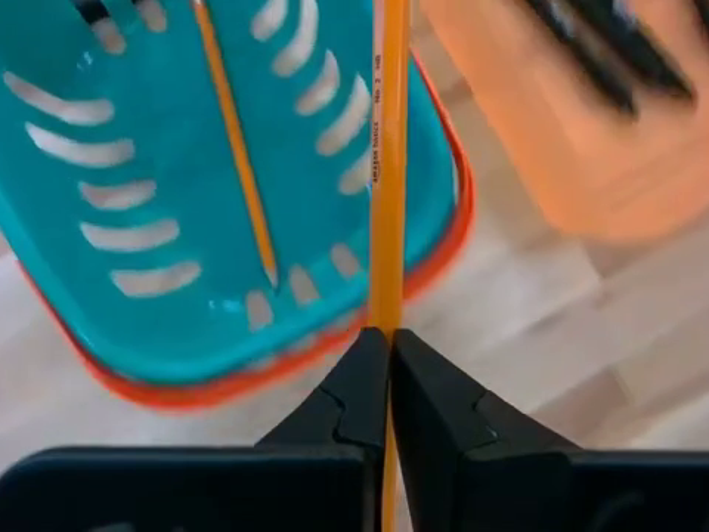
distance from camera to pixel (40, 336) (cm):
26.6
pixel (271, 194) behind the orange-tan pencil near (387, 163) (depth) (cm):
17.4
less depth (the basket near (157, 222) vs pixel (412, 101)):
pixel (412, 101)
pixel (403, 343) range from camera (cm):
9.6
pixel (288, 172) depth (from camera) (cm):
27.8
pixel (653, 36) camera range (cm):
29.4
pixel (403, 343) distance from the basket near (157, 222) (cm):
21.6
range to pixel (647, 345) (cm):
28.4
